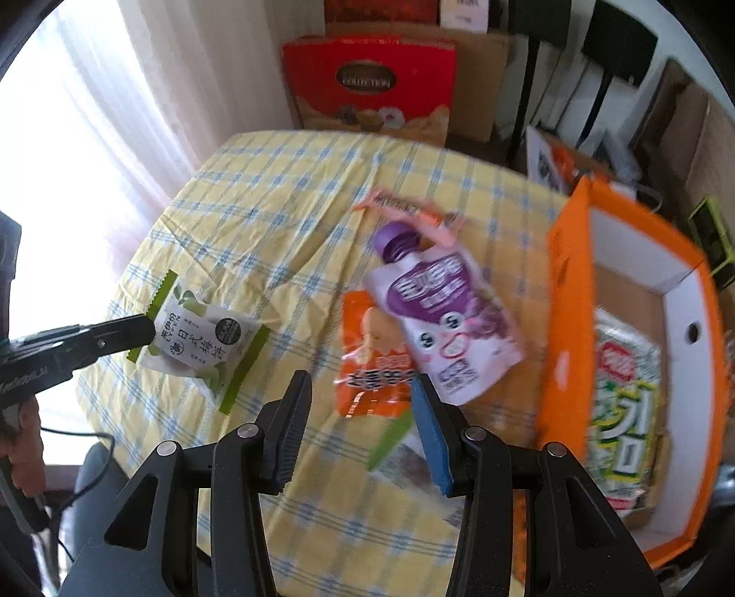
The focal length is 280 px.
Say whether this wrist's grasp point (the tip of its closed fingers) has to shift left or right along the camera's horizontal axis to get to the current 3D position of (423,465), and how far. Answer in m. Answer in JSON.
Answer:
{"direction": "right", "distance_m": 0.035}

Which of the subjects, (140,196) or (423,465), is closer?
(423,465)

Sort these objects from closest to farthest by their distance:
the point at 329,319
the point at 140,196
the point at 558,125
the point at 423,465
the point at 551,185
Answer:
the point at 423,465 < the point at 329,319 < the point at 140,196 < the point at 551,185 < the point at 558,125

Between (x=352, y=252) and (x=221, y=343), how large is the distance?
11.7 centimetres

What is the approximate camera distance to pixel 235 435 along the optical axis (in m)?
0.072

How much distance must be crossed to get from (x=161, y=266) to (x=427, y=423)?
0.288 m

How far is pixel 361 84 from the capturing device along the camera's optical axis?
1.306ft

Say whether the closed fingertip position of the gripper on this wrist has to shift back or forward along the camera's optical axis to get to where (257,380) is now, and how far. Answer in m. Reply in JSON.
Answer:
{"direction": "forward", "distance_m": 0.048}

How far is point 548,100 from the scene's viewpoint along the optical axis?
558mm

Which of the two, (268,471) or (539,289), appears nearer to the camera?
(268,471)

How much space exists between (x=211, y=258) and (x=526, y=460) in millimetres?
263

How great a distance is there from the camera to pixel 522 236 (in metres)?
0.205

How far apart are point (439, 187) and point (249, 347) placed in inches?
8.26

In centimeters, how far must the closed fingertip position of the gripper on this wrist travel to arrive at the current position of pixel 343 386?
3.7

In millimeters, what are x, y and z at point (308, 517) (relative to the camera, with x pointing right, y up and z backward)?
(-33, -132, -134)

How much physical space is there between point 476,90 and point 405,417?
59.3cm

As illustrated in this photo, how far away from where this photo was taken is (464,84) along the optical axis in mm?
404

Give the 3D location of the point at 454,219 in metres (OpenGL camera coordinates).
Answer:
(0.077, 0.069, -0.217)

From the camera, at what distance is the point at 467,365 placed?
0.141 metres

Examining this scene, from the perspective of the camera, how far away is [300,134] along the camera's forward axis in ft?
0.965

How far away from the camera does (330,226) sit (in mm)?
227

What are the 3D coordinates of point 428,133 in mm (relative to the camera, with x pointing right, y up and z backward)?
(131, 334, -468)

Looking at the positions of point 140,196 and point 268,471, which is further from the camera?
point 140,196

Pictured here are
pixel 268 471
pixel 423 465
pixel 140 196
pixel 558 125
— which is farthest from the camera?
pixel 558 125

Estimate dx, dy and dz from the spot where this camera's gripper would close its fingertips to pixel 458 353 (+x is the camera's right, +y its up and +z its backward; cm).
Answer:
(5.1, 0.9, -1.6)

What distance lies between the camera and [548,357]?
15.8cm

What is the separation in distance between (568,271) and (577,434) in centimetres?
10.5
